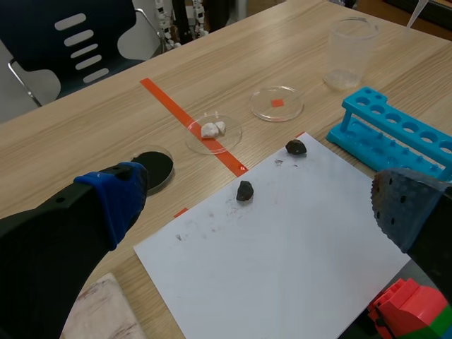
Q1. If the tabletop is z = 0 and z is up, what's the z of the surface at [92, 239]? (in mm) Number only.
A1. 227

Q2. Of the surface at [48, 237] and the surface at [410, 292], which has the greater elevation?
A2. surface at [48, 237]

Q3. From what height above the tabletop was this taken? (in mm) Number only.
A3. 305

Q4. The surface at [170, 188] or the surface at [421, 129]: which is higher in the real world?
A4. surface at [421, 129]

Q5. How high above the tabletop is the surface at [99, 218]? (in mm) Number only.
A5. 228

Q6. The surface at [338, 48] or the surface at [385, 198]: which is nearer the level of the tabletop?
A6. surface at [338, 48]

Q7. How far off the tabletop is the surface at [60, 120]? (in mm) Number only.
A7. 0

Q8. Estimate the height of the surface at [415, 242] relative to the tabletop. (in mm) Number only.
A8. 216

